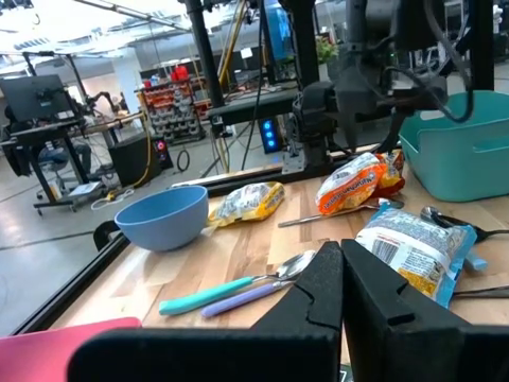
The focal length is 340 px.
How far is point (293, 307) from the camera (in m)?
0.065
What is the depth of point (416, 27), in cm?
35.0
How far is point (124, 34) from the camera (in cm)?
435.8
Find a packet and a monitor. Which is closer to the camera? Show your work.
Packet: pixel (250, 203), depth ≈ 57.4 cm
Monitor: pixel (35, 94), depth ≈ 303.2 cm
Comparison: 57.4 < 303.2
Closer to the camera: packet
